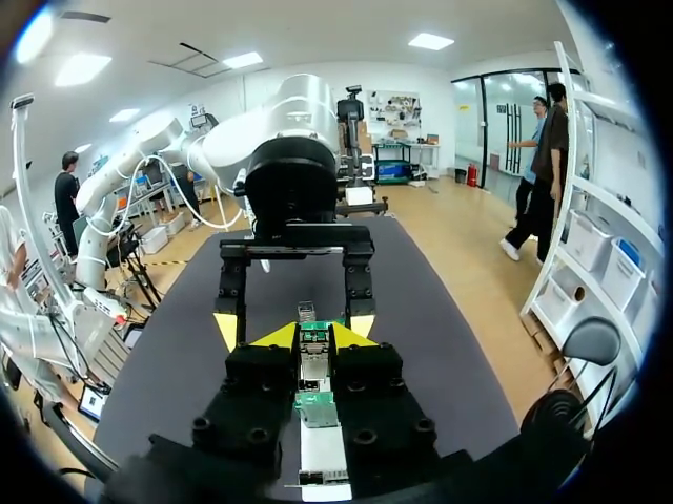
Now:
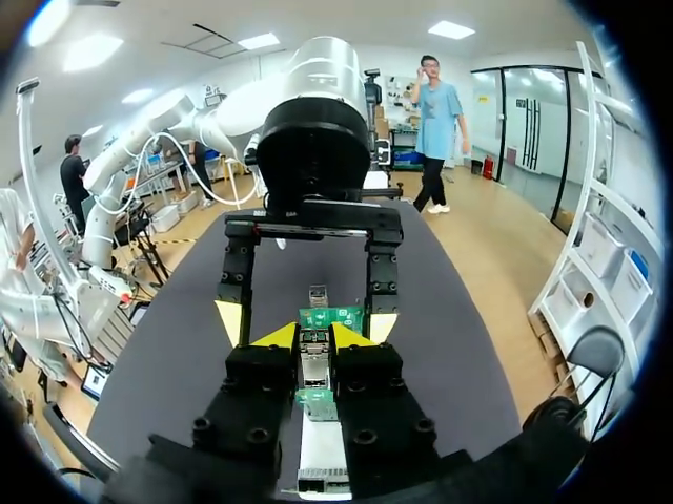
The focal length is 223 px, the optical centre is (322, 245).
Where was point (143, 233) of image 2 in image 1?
[133, 255]
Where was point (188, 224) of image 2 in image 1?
[177, 245]
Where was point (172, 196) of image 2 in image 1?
[160, 218]
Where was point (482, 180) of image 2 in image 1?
[466, 188]
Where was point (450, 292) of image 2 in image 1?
[434, 300]
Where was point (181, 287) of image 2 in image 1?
[177, 306]
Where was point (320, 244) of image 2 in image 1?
[304, 262]
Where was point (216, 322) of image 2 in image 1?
[211, 340]
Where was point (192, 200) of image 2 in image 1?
[180, 221]
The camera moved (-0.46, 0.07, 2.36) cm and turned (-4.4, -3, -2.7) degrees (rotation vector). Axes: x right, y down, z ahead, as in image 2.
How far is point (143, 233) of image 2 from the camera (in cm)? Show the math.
In image 1: (133, 255)
Lens distortion: too large to triangulate
Depth ~ 125.5 cm
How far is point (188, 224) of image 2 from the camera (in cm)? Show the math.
In image 1: (177, 245)
Lens distortion: too large to triangulate
Depth ~ 255.6 cm
